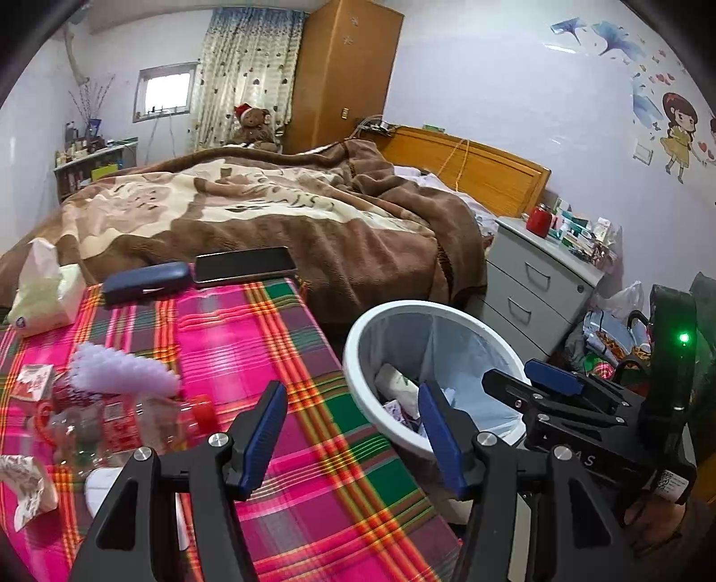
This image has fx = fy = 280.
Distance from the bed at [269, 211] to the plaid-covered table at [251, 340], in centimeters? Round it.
50 centimeters.
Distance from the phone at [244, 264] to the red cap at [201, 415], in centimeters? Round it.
27 centimeters.
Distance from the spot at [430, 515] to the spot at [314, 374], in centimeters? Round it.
17 centimeters.
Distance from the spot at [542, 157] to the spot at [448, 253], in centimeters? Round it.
80 centimeters.
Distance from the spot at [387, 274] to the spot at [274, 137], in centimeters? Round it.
219 centimeters.
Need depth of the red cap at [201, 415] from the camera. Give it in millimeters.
170 millimeters.
